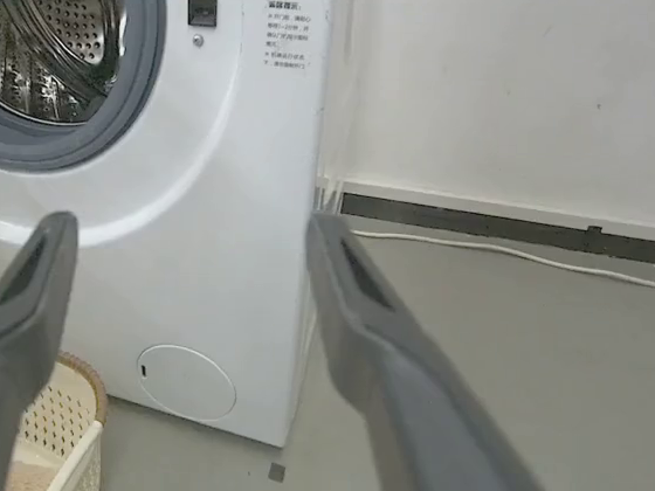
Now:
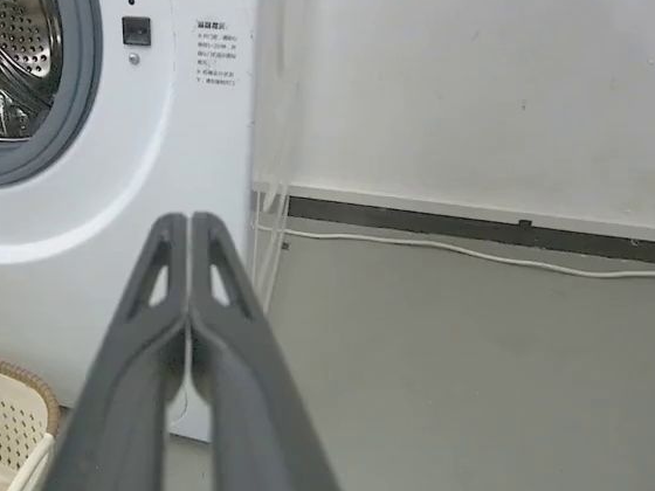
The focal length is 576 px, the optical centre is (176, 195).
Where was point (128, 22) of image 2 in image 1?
[193, 2]
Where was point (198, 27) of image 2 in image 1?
[269, 7]
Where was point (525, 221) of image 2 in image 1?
[595, 227]
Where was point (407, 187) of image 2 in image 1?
[468, 187]
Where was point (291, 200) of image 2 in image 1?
[345, 197]
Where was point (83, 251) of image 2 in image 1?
[137, 238]
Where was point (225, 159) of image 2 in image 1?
[289, 147]
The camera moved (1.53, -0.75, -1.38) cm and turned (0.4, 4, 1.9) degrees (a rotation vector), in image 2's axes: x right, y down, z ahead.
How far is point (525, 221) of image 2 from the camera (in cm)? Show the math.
Match in image 1: (595, 227)
Lens distortion: too large to triangulate
Depth by eye ≈ 95.9 cm
